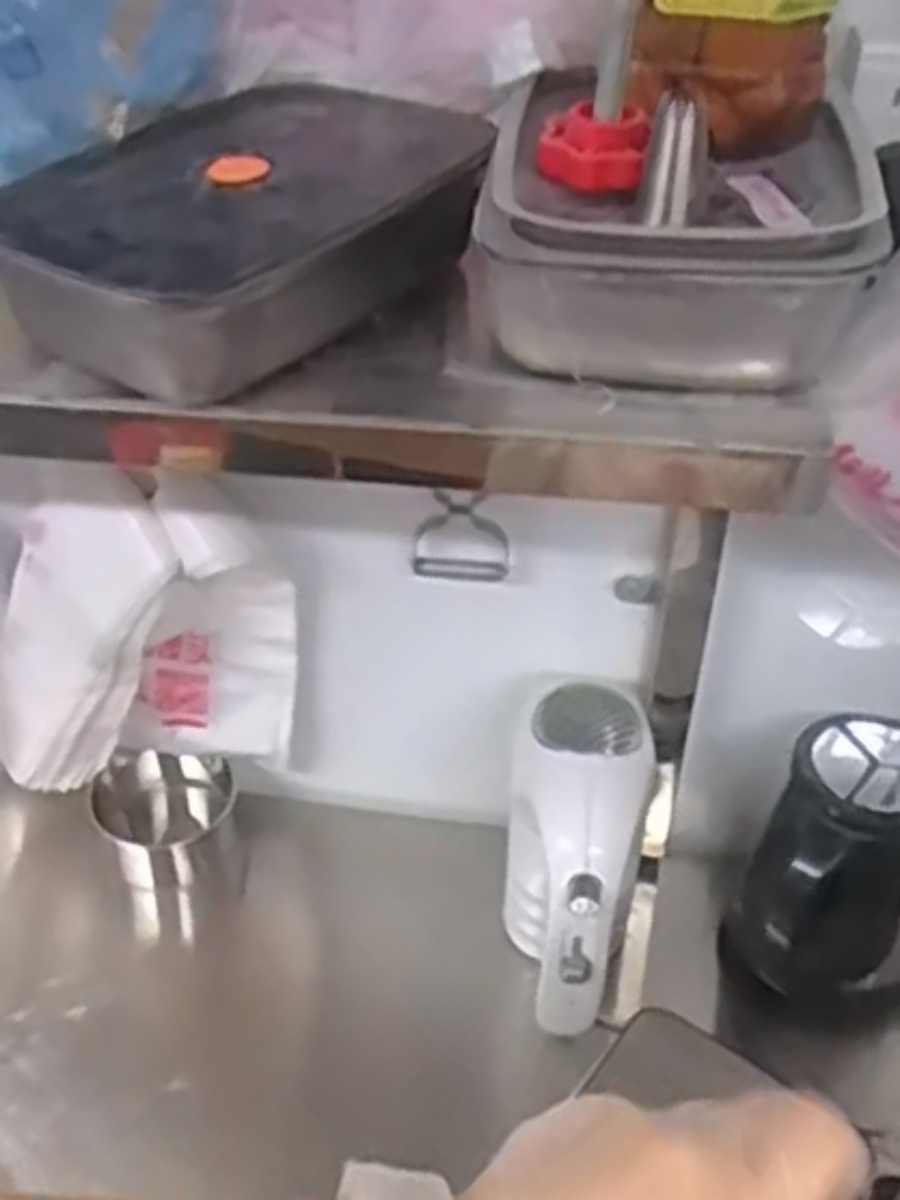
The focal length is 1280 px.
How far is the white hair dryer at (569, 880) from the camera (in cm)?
73.9
